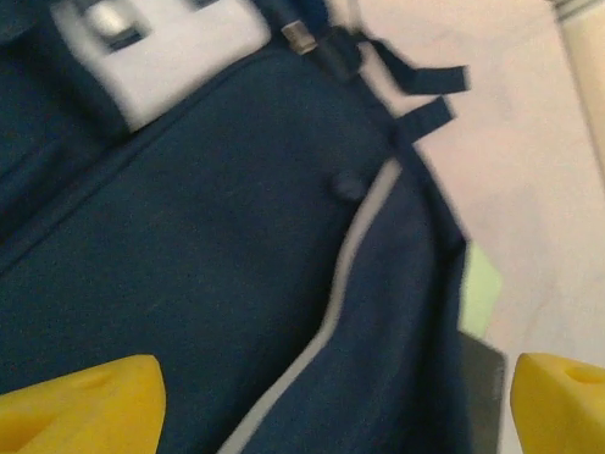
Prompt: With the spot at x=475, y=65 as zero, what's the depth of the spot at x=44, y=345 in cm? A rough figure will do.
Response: -32 cm

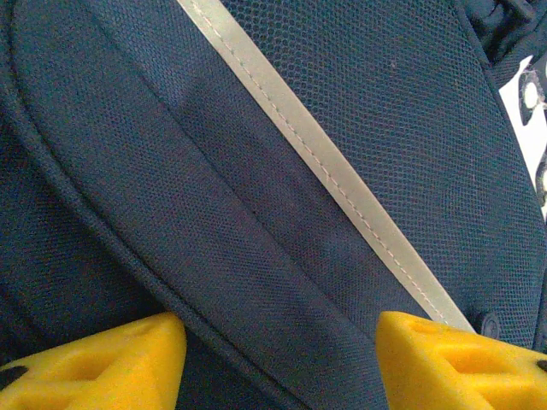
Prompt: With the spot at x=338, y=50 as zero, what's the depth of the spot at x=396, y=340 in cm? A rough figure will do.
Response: -2 cm

